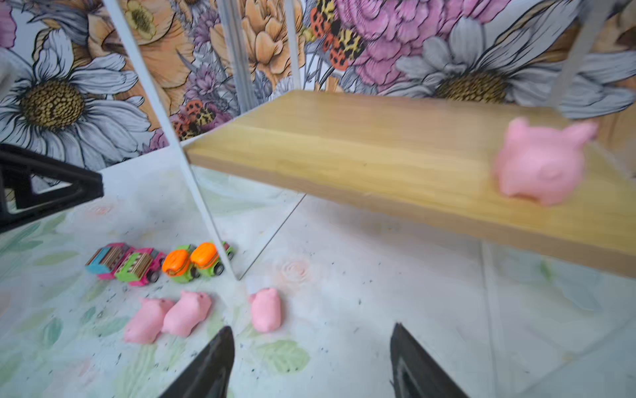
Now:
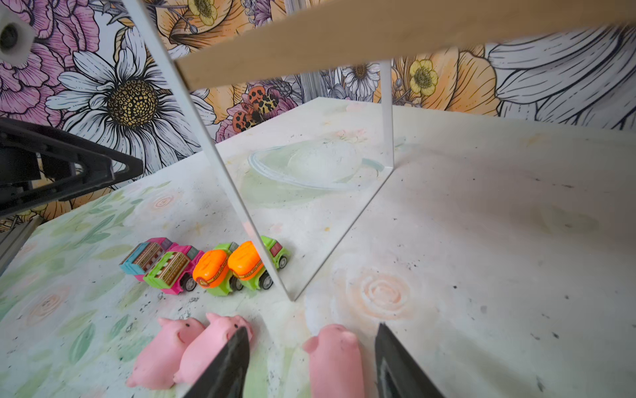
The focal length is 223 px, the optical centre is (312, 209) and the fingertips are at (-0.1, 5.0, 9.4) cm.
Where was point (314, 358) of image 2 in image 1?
[253, 305]
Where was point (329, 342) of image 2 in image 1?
[262, 295]
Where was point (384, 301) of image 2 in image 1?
[295, 275]
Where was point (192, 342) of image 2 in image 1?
[170, 310]
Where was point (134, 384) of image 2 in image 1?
[128, 340]
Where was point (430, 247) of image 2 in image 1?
[323, 241]
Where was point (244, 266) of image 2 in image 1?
[204, 259]
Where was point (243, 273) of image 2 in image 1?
[203, 263]
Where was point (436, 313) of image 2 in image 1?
[321, 278]
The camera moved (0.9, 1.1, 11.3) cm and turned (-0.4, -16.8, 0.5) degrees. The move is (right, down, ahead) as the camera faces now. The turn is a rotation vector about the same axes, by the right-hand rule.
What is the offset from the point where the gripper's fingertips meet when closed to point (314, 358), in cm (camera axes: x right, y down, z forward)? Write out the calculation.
Match in image 1: (253, 305)
Lens distortion: small
With the camera's turn undone = (253, 305) rotated by (0.4, 16.8, -0.5) degrees = (321, 300)
Disparity in y = 300 - 358 = -58 px
Pixels from centre = 300 - 209 = 91 px
Depth = (focal length · move down - pixels from centre · move ahead) / disparity = (223 · 1.1 - 91 · 11.3) / (-58) = (245.3 - 1028.3) / (-58) = -783 / (-58) = 13.5 cm
Right of the camera ≈ 0.2 cm
Down from the camera ≈ 8.4 cm
From the fingertips = (right, down, depth) - fingertips = (0.2, 8.4, 13.5) - (-0.1, 5.0, 9.4) = (0.3, 3.4, 4.1) cm
If I closed now, would that point be between the fingertips? no
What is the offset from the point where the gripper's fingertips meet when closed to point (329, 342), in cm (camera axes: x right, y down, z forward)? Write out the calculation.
Match in image 1: (262, 295)
Lens distortion: small
With the camera's turn undone = (262, 295) rotated by (0.4, 16.8, -0.5) degrees = (329, 292)
Disparity in y = 292 - 342 = -50 px
Pixels from centre = 292 - 209 = 83 px
Depth = (focal length · move down - pixels from centre · move ahead) / disparity = (223 · 1.1 - 83 · 11.3) / (-50) = (245.3 - 937.9) / (-50) = -692.6 / (-50) = 13.9 cm
Right of the camera ≈ 1.1 cm
Down from the camera ≈ 7.7 cm
From the fingertips = (right, down, depth) - fingertips = (1.1, 7.7, 13.9) - (-0.1, 5.0, 9.4) = (1.2, 2.7, 4.5) cm
If I closed now, would that point be between the fingertips? no
